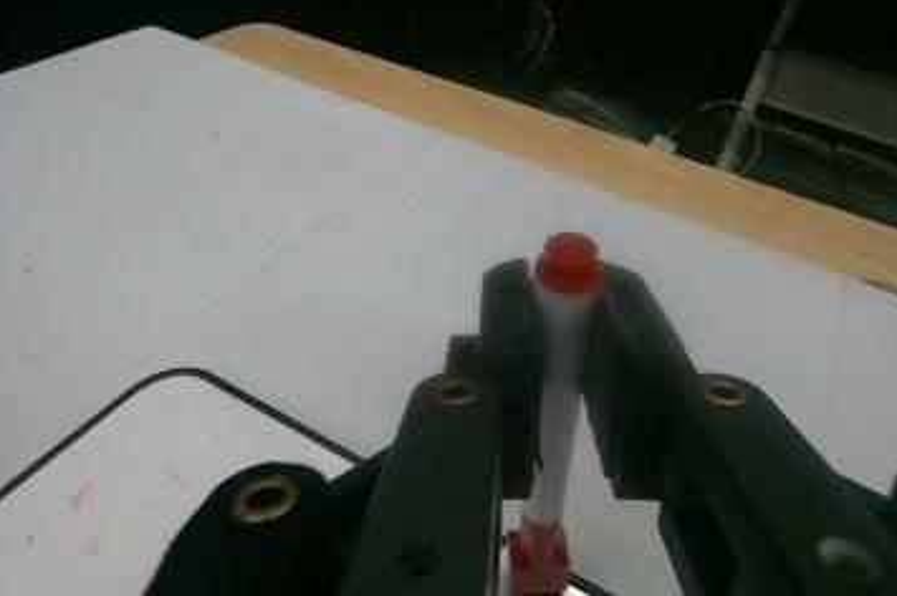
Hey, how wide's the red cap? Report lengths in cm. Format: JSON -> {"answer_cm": 1.0}
